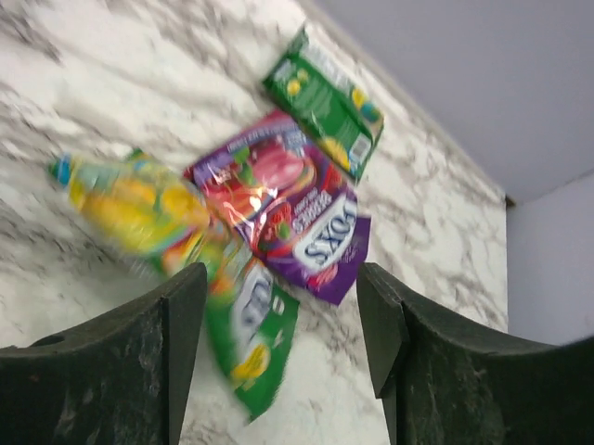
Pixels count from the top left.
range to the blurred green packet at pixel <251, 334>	22.9 centimetres.
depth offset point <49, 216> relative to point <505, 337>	15.7 centimetres.
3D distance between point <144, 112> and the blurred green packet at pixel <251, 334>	19.8 centimetres.
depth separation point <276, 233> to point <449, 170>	26.4 centimetres.
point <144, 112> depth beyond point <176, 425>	18.6 centimetres.
